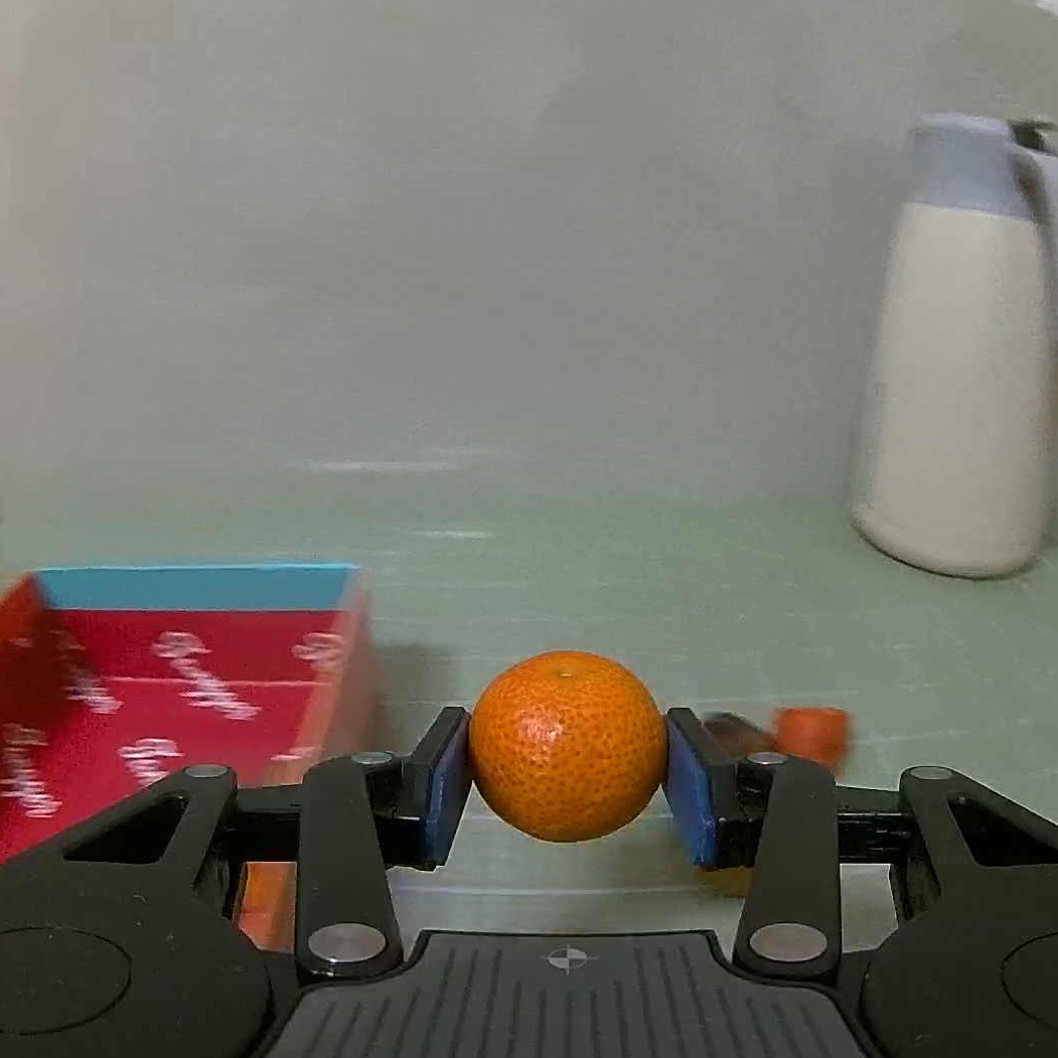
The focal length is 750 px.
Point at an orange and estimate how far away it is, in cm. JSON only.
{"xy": [566, 732], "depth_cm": 12.1}
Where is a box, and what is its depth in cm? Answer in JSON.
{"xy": [91, 683], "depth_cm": 30.0}
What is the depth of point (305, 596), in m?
0.30
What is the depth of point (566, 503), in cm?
51.2
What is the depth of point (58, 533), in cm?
47.3
